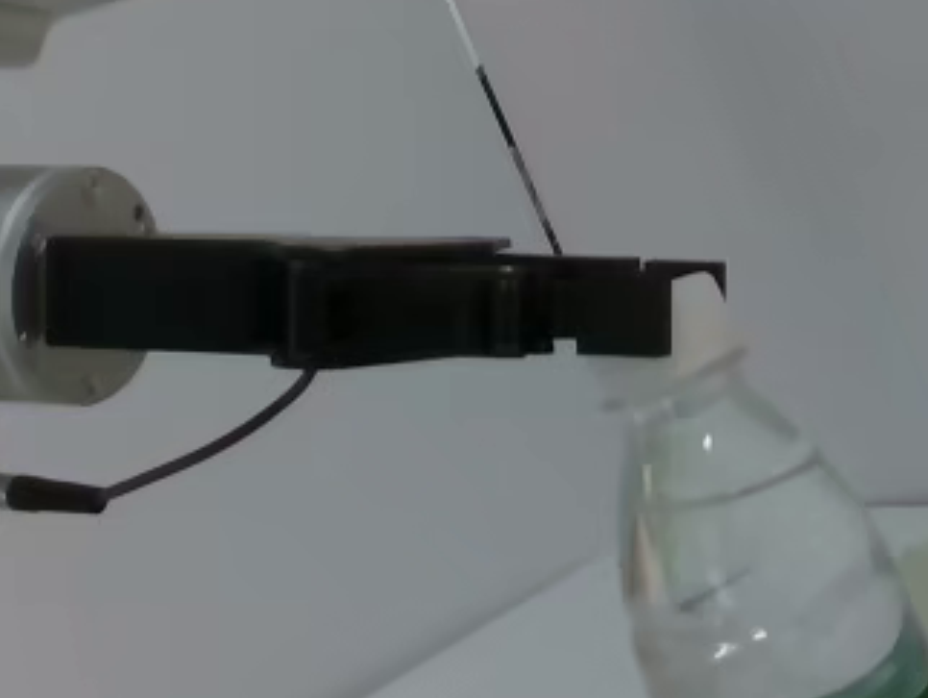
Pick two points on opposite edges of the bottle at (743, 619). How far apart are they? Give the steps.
Physical size ≈ 6.2 cm
Edge pixels: (642, 660), (890, 560)
Size in the image = sqrt((890 - 642)^2 + (660 - 560)^2) = 267 px
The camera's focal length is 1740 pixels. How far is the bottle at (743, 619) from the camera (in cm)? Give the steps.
Depth = focal length * physical size / size in the image = 1740 * 6.2 / 267 = 40.4 cm
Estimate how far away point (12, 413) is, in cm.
87.3
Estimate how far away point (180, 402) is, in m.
0.908
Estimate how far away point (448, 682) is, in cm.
87.4
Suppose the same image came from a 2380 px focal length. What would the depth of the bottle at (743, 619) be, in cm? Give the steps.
Depth = focal length * physical size / size in the image = 2380 * 6.2 / 267 = 55.3 cm
